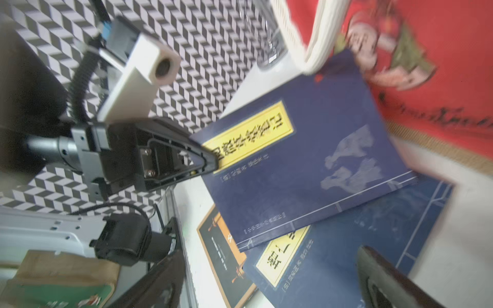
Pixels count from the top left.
Query: Please find the distance between the yellow label at 264,128 and the gripper's fingertips. (Unit: metres)
Result: 0.115
Query: Along the gripper's axis, how far is the book at 309,158 ahead of the jaws (metres)?
Result: 0.093
Query: I need to center on the book at 309,158. Shift left or right?
Result: right
Query: What up/down adjustment of the end effector, in its own frame, centers it on the book at 309,158 (metres)? Count down as positive.
Result: -0.011
